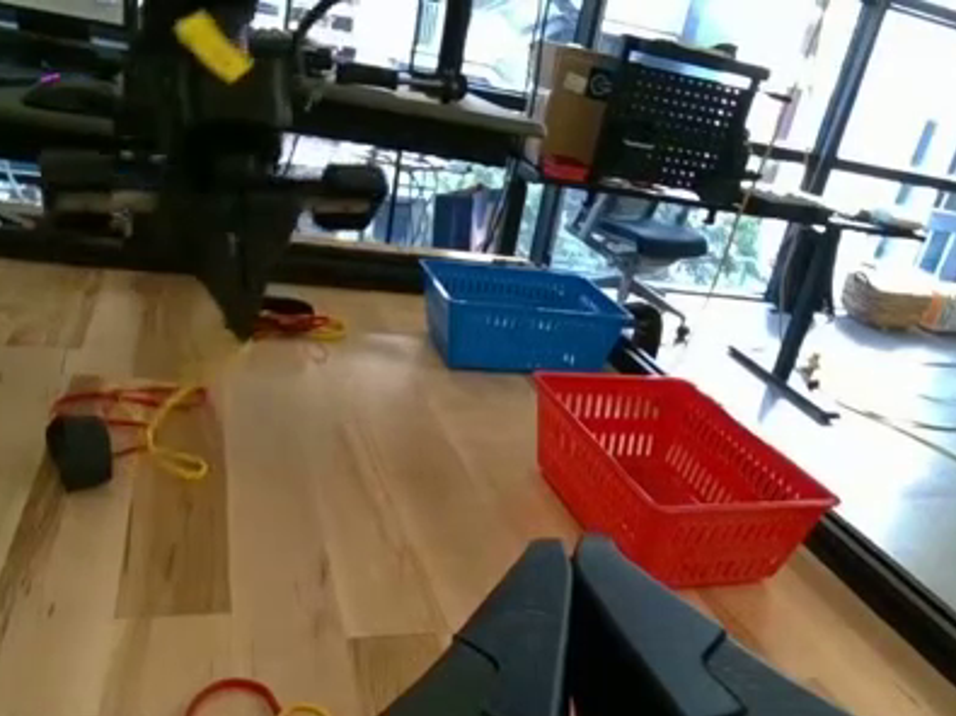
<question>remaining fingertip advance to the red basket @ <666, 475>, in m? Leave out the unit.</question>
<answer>0.365</answer>
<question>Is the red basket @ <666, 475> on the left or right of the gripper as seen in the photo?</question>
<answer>right</answer>
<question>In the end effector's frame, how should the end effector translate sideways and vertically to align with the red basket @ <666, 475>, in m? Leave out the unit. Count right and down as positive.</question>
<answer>(0.093, 0.142)</answer>
